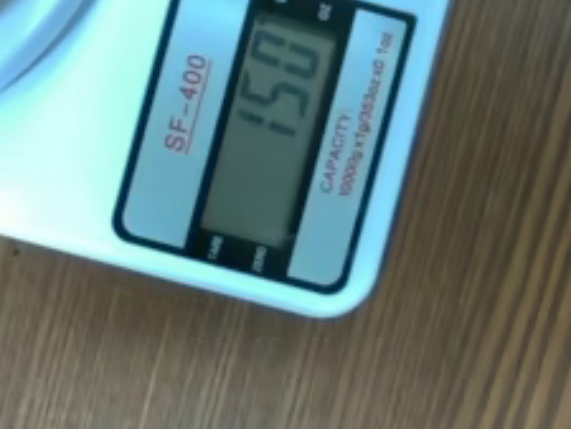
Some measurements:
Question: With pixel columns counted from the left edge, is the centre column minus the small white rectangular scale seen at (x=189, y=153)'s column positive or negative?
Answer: positive

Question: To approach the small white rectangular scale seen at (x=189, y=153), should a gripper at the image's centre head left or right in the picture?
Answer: left

